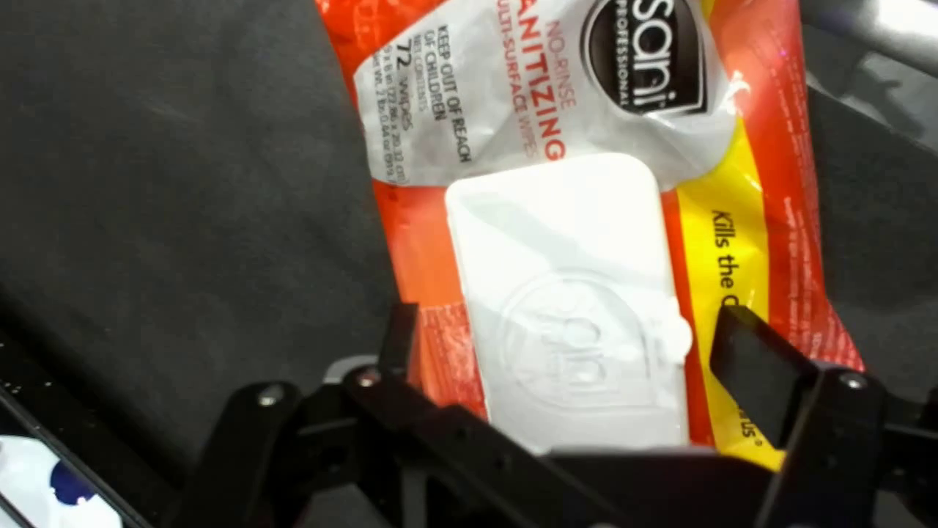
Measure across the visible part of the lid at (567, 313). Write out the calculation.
Real span: about 6.6 cm
Edges: (472, 332), (674, 292)
Span in pixels = sqrt((674 - 472)^2 + (332 - 292)^2) = 206 px
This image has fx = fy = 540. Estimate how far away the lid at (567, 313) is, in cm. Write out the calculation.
Depth = focal length * real span / span in pixels = 540 * 6.6 / 206 = 17.3 cm
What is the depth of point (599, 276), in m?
0.166
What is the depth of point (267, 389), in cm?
10.5
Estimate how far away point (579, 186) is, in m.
0.164
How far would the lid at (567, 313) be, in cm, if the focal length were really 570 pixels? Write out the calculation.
Depth = focal length * real span / span in pixels = 570 * 6.6 / 206 = 18.3 cm
